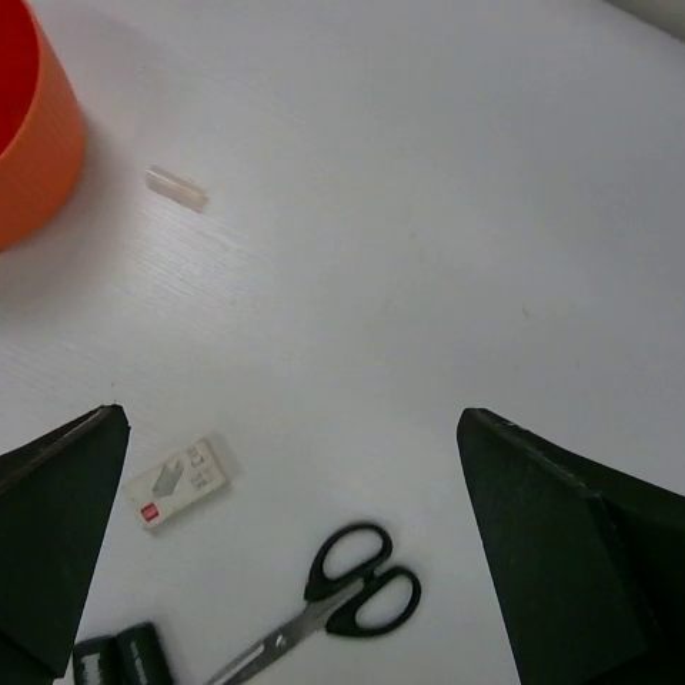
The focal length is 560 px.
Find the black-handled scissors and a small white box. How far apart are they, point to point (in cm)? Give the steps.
Black-handled scissors: at (337, 600), depth ≈ 32.6 cm
Small white box: at (159, 493), depth ≈ 32.1 cm
Difference across the image ≈ 12.1 cm
Depth difference = 32.6 - 32.1 = 0.5 cm
Total distance = √(difference across the image² + depth difference²) = √(12.1² + 0.5²) = 12.1 cm
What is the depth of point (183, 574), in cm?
32.8
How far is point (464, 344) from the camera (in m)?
0.360
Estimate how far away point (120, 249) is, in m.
0.357
